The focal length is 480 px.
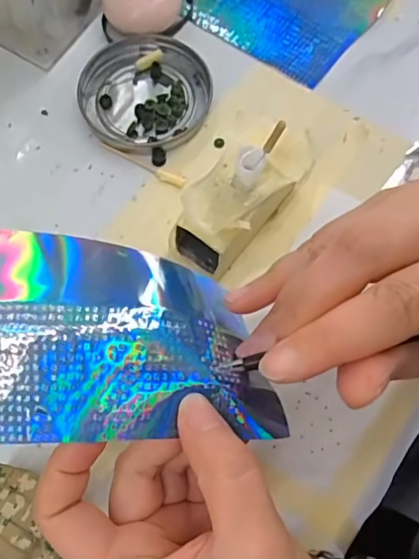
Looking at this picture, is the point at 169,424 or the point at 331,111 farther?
the point at 331,111

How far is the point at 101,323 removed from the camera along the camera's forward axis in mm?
168

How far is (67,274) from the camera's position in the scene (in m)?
0.173

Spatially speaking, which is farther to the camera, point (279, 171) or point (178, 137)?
point (178, 137)

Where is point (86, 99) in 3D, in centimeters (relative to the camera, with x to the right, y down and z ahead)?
(-8.1, -10.6, 33.2)

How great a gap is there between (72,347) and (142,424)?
1.44 inches

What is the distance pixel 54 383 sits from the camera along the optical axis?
15.7cm

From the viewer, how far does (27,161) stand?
30.8 centimetres

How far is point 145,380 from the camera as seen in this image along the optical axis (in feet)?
0.542

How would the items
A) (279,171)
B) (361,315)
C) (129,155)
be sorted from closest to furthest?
1. (361,315)
2. (279,171)
3. (129,155)

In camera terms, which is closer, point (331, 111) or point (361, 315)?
point (361, 315)

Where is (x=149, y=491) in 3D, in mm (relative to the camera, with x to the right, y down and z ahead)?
(-23, 81, 168)

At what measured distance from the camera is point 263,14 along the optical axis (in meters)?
0.369

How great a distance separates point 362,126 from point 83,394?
0.816 feet

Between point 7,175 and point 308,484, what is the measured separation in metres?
0.248

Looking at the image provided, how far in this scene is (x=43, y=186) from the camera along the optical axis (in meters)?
0.301

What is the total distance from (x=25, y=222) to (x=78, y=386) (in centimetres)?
16.1

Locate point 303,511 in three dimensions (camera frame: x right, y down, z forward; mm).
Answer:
(47, 115, 222)

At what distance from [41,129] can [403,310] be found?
0.830ft

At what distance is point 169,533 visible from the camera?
16.5 centimetres

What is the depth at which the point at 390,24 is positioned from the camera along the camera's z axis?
37.5 cm

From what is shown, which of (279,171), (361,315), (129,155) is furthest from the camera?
(129,155)

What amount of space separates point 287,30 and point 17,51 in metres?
0.174
